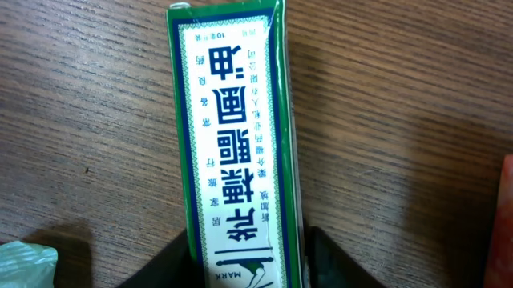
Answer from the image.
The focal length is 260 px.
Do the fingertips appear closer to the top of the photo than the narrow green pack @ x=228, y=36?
no

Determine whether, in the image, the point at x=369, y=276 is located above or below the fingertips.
below

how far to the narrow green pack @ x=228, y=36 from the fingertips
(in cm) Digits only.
6.9

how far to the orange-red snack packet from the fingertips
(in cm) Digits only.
8.7

